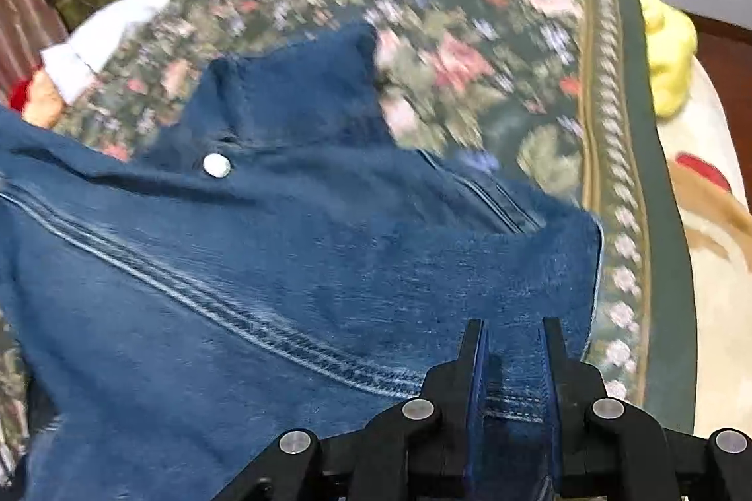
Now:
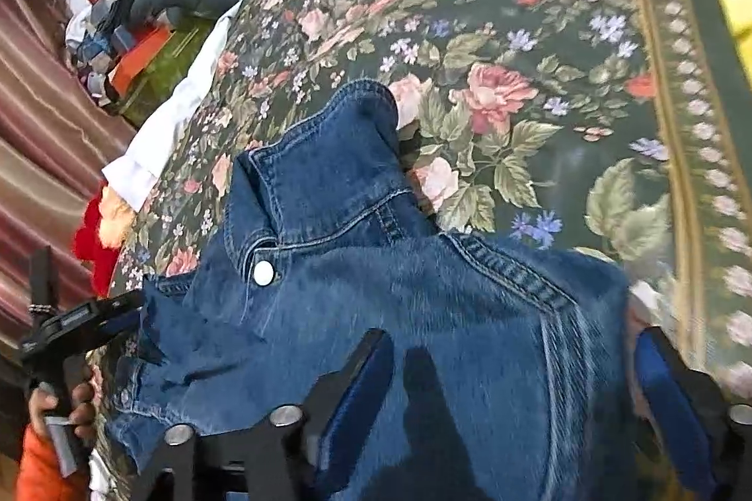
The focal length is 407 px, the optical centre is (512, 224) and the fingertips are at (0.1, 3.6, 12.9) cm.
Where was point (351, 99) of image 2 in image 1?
[349, 32]
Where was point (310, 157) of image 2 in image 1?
[294, 72]
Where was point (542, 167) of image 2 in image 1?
[489, 122]
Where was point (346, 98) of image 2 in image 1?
[346, 31]
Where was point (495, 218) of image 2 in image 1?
[444, 151]
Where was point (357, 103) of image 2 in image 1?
[354, 37]
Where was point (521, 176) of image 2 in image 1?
[471, 124]
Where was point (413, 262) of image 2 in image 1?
[390, 168]
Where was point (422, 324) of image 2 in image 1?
[389, 219]
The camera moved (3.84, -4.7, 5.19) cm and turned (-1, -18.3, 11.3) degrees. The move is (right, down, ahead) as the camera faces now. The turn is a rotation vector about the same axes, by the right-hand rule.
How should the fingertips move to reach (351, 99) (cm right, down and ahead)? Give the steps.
Match in image 1: (349, 32)
Lens distortion: too large to triangulate
Depth ≈ 21.4 cm
Right of the camera ≈ -9.3 cm
Down from the camera ≈ -7.2 cm
Offset = (right, down, depth) - fingertips = (-9.3, -7.2, 21.4) - (0.1, 3.6, 12.9) = (-9.4, -10.8, 8.5) cm
Between the fingers? no
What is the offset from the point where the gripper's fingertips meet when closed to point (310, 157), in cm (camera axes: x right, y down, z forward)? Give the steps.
Match in image 1: (294, 72)
Lens distortion: too large to triangulate
Depth ≈ 23.1 cm
Right of the camera ≈ -12.7 cm
Down from the camera ≈ -4.2 cm
Offset = (right, down, depth) - fingertips = (-12.7, -4.2, 23.1) - (0.1, 3.6, 12.9) = (-12.8, -7.8, 10.2) cm
Between the fingers? no
